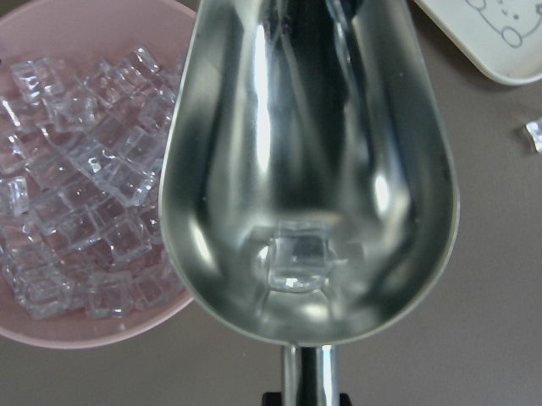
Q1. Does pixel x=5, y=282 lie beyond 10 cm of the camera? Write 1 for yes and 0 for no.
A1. 1

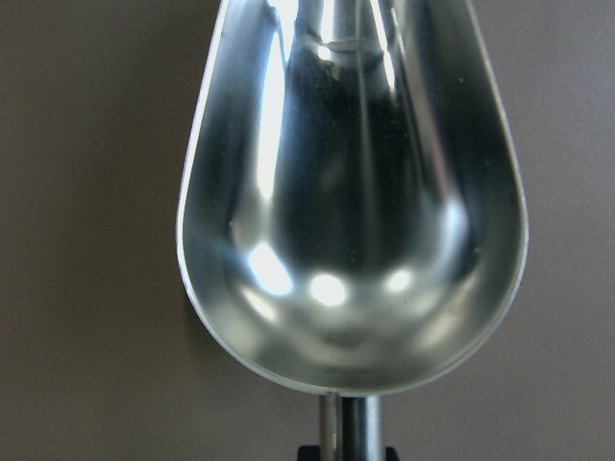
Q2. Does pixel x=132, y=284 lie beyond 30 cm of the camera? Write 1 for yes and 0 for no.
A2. 0

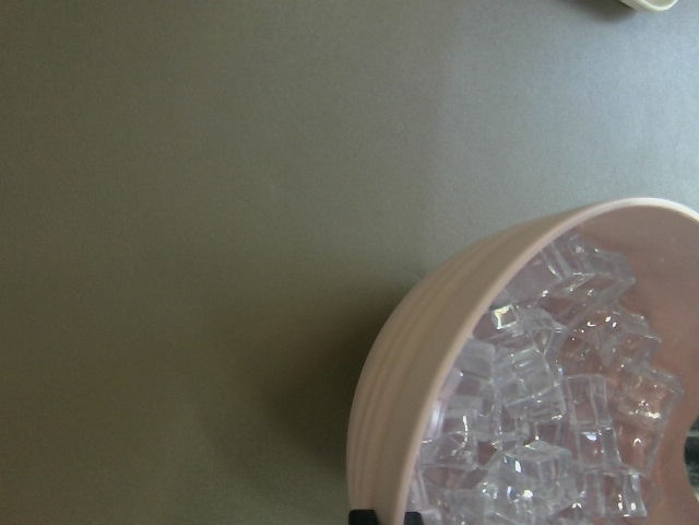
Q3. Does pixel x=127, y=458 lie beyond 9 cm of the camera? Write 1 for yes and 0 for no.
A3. 1

